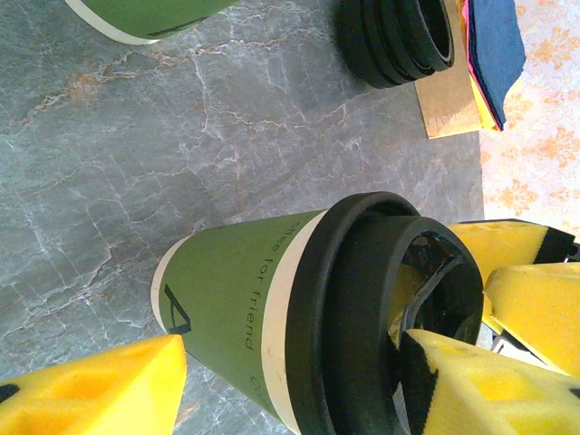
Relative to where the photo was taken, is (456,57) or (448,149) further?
(448,149)

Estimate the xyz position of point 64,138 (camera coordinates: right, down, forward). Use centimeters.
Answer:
(-9.3, -3.4, 14.9)

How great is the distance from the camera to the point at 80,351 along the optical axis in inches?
5.98

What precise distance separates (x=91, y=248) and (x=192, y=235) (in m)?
0.046

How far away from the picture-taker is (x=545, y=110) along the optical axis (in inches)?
20.95

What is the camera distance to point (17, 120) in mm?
138

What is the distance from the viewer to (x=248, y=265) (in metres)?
0.113

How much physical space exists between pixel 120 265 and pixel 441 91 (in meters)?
0.352

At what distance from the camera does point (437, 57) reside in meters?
0.254

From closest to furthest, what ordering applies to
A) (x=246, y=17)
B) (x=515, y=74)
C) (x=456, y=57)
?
(x=246, y=17), (x=456, y=57), (x=515, y=74)

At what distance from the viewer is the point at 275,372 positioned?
0.093m

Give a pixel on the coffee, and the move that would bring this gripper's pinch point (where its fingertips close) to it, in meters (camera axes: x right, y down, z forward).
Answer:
(236, 317), offset (-0.016, -0.004, 0.015)

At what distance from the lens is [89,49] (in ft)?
0.513

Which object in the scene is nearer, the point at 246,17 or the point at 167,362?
the point at 167,362

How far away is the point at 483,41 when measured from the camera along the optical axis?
1.154 feet

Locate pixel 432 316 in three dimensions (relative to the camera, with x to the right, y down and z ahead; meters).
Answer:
(0.051, 0.034, 0.123)

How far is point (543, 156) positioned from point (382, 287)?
599 mm

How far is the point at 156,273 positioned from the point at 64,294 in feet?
0.129
